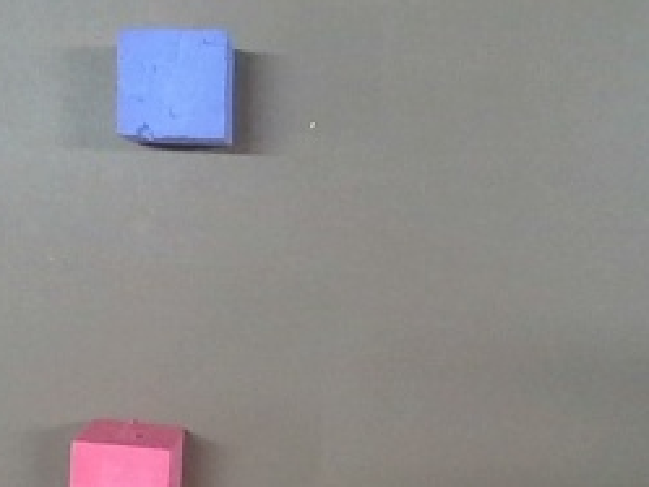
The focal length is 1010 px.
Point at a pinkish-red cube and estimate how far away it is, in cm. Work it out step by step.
Pixel: (129, 464)
Endpoints: (71, 476), (178, 486)
Span in pixels = √((178 − 71)² + (486 − 476)²) = 107 px
Real span ≈ 6.4 cm
Distance from the camera = focal length × real span / span in pixels = 1010 × 6.4 / 107 = 60.4 cm
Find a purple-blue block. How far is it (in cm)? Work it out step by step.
Pixel: (173, 71)
Endpoints: (118, 87), (233, 87)
Span in pixels = 233 − 118 = 115 px
Real span ≈ 6.4 cm
Distance from the camera = focal length × real span / span in pixels = 1010 × 6.4 / 115 = 56.2 cm
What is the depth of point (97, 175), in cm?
62.9
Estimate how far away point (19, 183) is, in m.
0.631
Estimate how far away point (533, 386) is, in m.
0.639
